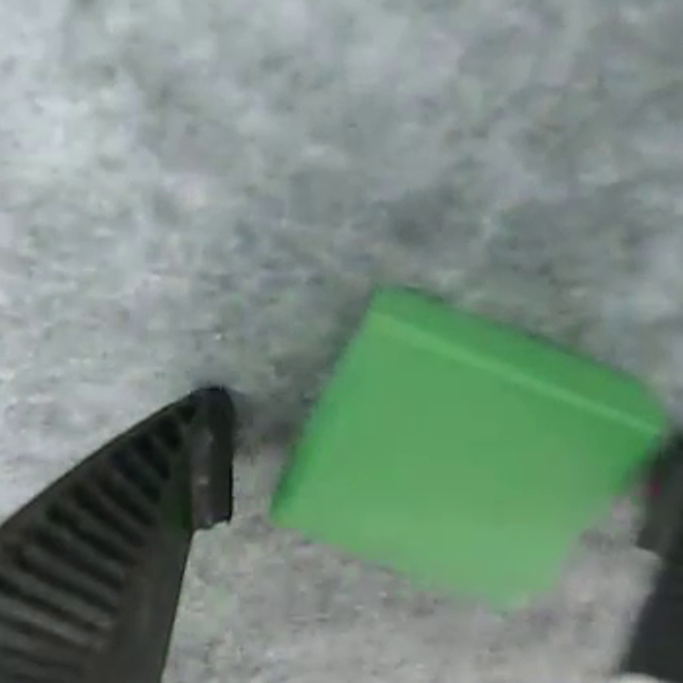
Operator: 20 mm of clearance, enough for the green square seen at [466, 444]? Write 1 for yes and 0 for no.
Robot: 0
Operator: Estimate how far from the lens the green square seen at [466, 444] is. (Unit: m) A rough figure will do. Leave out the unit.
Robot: 0.10
